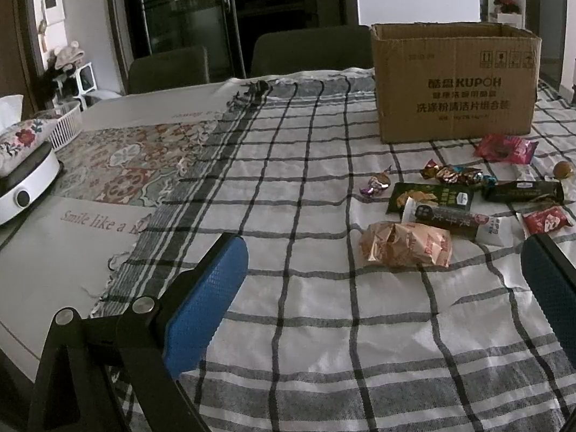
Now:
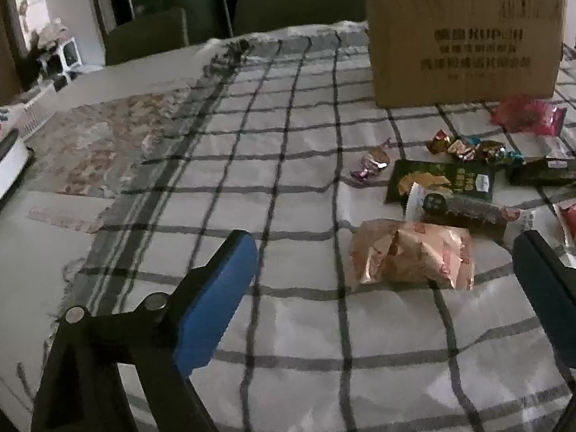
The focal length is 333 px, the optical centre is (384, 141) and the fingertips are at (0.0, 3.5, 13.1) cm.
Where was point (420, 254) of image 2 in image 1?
[410, 240]
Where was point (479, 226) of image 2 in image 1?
[457, 228]
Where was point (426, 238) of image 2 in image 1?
[415, 231]
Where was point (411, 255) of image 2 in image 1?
[403, 242]
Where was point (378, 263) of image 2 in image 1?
[380, 247]
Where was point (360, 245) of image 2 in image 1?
[367, 239]
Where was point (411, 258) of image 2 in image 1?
[403, 244]
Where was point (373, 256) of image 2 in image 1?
[376, 242]
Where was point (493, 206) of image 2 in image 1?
[468, 214]
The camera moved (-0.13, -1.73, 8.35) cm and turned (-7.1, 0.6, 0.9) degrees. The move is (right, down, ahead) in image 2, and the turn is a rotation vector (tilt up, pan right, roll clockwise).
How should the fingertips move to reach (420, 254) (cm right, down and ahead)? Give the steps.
Match in image 1: (410, 240)
Lens distortion: small
Without the rotation = (410, 240) rotated by (7.1, -0.6, -0.9) degrees = (407, 196)
Disparity in y = 196 - 254 = -58 px
Pixels from centre = 196 - 141 = 55 px
Depth = (focal length * move down - pixels from centre * move ahead) / disparity = (333 * (-1.73) - 55 * 8.35) / (-58) = (-576.09 - 459.25) / (-58) = -1035.34 / (-58) = 17.9 cm
Right of the camera: about 2.0 cm
Down from the camera: about 6.3 cm
Offset = (right, down, depth) - fingertips = (2.0, 6.3, 17.9) - (0.0, 3.5, 13.1) = (2.0, 2.8, 4.8) cm
Between the fingers? no
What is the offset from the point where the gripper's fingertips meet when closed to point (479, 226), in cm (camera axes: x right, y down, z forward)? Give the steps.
Match in image 1: (457, 228)
Lens distortion: small
Without the rotation = (457, 228) rotated by (7.1, -0.6, -0.9) degrees = (453, 184)
Disparity in y = 184 - 226 = -42 px
Pixels from centre = 184 - 141 = 43 px
Depth = (focal length * move down - pixels from centre * move ahead) / disparity = (333 * (-1.73) - 43 * 8.35) / (-42) = (-576.09 - 359.05) / (-42) = -935.14 / (-42) = 22.3 cm
Right of the camera: about 6.7 cm
Down from the camera: about 6.0 cm
Offset = (right, down, depth) - fingertips = (6.7, 6.0, 22.3) - (0.0, 3.5, 13.1) = (6.7, 2.5, 9.2) cm
Between the fingers? no
